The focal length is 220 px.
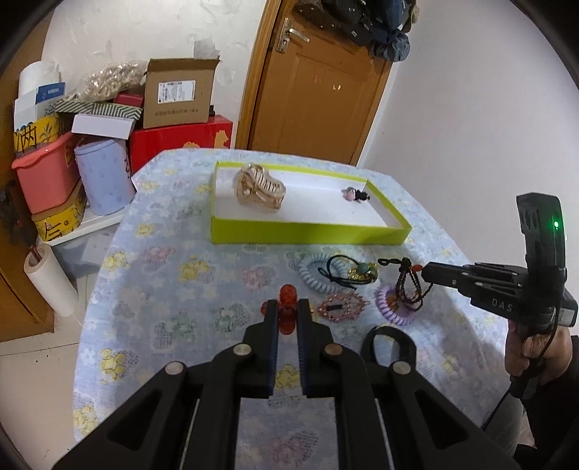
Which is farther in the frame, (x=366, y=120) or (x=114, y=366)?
(x=366, y=120)

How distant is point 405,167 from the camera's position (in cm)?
124.3

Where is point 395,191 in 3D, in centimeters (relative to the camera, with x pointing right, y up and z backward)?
(26.7, 13.9, -48.9)

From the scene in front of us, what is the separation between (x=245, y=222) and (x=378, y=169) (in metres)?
1.50

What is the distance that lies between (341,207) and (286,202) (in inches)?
3.66

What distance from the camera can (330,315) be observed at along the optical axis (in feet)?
0.64

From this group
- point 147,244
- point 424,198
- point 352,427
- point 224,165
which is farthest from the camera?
point 424,198

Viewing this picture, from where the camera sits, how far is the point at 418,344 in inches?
7.38

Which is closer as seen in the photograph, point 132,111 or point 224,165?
point 224,165

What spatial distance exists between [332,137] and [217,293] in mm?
1293

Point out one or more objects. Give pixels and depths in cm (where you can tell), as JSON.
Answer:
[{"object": "dark bead string", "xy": [409, 286]}, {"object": "tray", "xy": [311, 230], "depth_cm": 24.7}, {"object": "brooch", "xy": [342, 307], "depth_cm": 20.2}, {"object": "small charm", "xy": [355, 195], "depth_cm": 37.3}]

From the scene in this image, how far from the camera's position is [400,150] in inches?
48.67

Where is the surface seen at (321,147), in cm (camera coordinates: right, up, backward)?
(20.6, 59.9, -122.3)

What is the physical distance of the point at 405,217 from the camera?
398 mm

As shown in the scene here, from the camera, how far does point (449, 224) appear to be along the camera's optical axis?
1.08 meters

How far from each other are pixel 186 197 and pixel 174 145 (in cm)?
54.9

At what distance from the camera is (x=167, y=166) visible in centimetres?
34.1

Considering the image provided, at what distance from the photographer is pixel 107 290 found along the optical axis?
15.5cm
